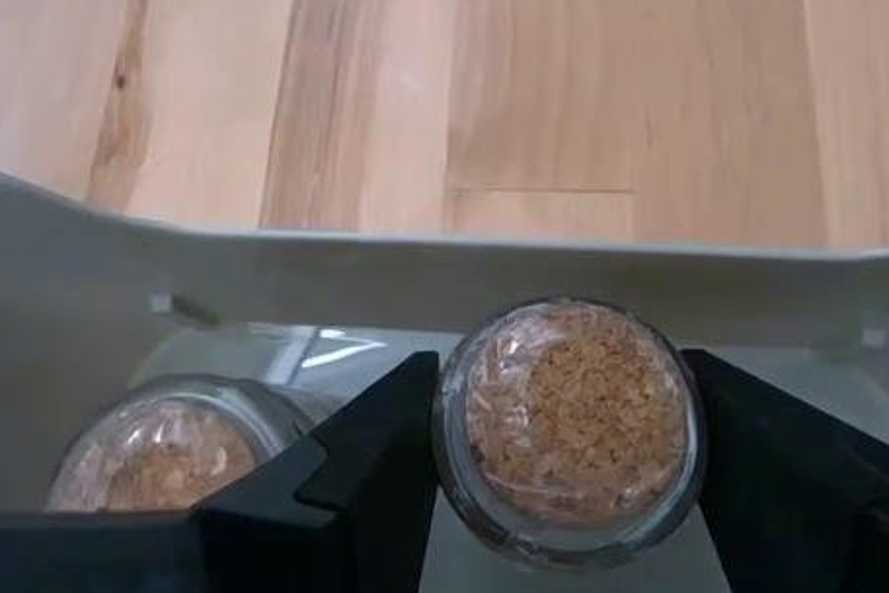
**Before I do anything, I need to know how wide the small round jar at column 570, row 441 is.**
approx. 3.6cm

